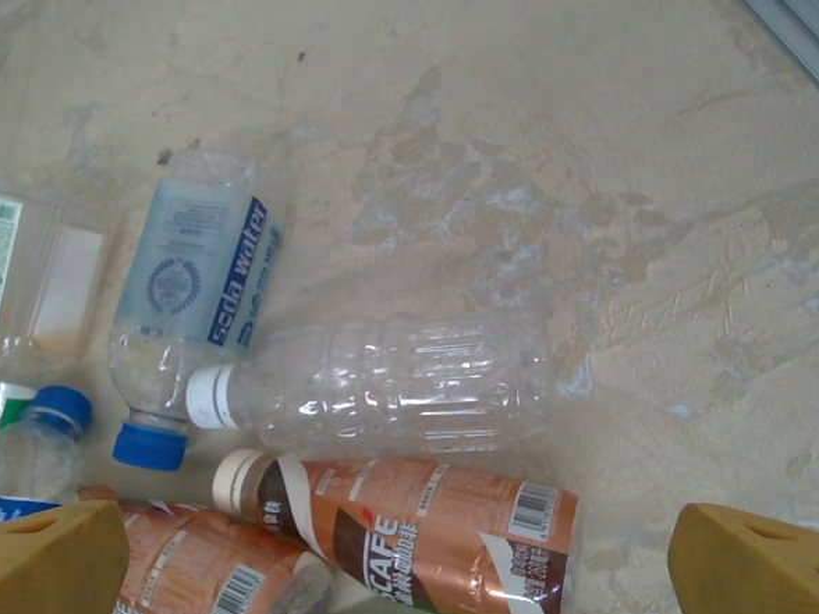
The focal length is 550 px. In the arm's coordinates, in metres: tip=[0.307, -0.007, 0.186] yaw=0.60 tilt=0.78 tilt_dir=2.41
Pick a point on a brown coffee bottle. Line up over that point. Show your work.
Brown coffee bottle: at (411, 545)
Going straight down, the gripper lands at: (469, 508)
Error right in the image ≈ -0.021 m
Error up in the image ≈ -0.013 m
Image right, in the arm's axes = (cos(yaw), sin(yaw)) = (cos(0.60), sin(0.60)) = (0.825, 0.565)
Image up, in the arm's axes = (-sin(yaw), cos(yaw)) = (-0.565, 0.825)
Move = error right × image right + error up × image up = -0.021 × (0.825, 0.565) + (-0.013) × (-0.565, 0.825) = (-0.010, -0.023) m
New position = tip + move = (0.307, -0.007) + (-0.010, -0.023) = (0.297, -0.030) m
Distance to move = √((-0.010)² + (-0.023)²) = 0.025 m
Lined up before the move (within 0.02 m)? 0.025 ≥ 0.02, so no
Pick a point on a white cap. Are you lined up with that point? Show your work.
White cap: at (211, 397)
Going straight down, the gripper lands at: (469, 508)
Error right in the image ≈ -0.117 m
Error up in the image ≈ 0.047 m
Image right, in the arm's axes = (cos(yaw), sin(yaw)) = (cos(0.60), sin(0.60)) = (0.825, 0.565)
Image up, in the arm's axes = (-sin(yaw), cos(yaw)) = (-0.565, 0.825)
Move = error right × image right + error up × image up = -0.117 × (0.825, 0.565) + 0.047 × (-0.565, 0.825) = (-0.123, -0.027) m
New position = tip + move = (0.307, -0.007) + (-0.123, -0.027) = (0.184, -0.034) m
Distance to move = √((-0.123)² + (-0.027)²) = 0.126 m
Lined up (within 0.02 m)? 0.126 ≥ 0.02, so no
